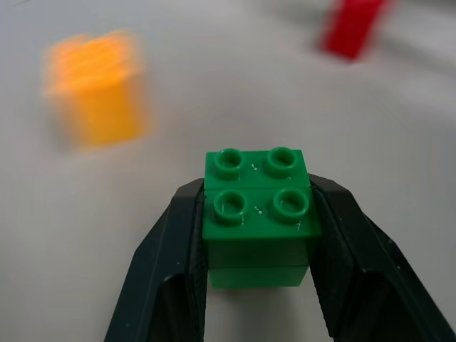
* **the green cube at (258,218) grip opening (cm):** 3.1
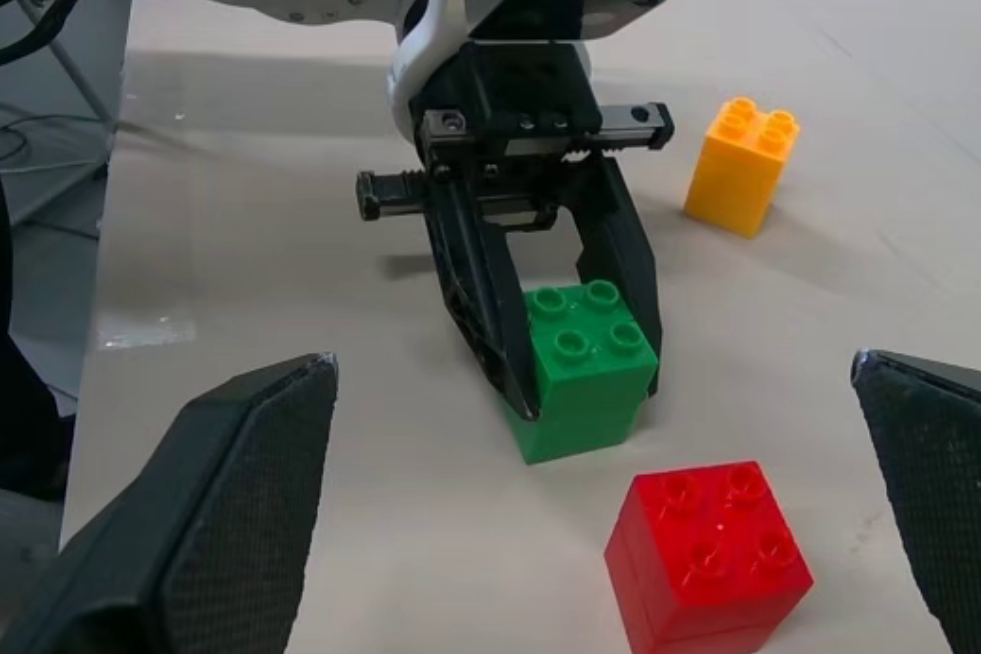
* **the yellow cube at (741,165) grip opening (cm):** 3.0
